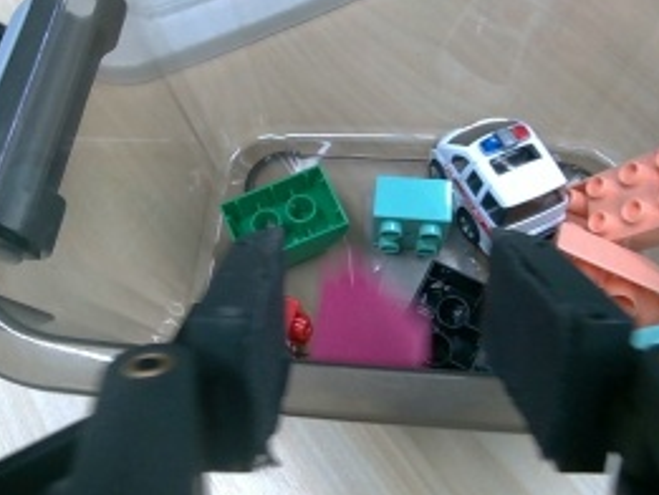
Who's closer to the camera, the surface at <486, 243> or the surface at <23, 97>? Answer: The surface at <23, 97>
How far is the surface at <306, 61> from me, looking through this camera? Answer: Approx. 29.8 centimetres
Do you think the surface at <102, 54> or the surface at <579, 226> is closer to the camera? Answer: The surface at <102, 54>
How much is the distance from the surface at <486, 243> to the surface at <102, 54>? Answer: Approx. 16.3 centimetres
